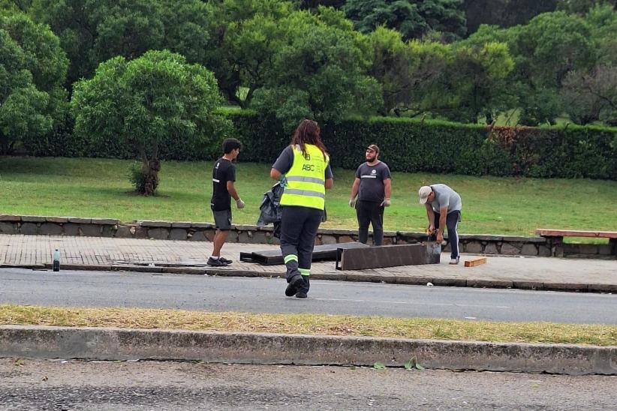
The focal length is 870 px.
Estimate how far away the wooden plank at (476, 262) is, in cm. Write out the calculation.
Opposite edges: (464, 264), (486, 260)
Actual span ~ 38.6 cm
Apparent span = sqrt((486 - 464)**2 + (264 - 260)**2) = 22 px
Distance from the camera = focal length * actual span / apparent span = 870 * 38.6 / 22 = 1526.5 cm
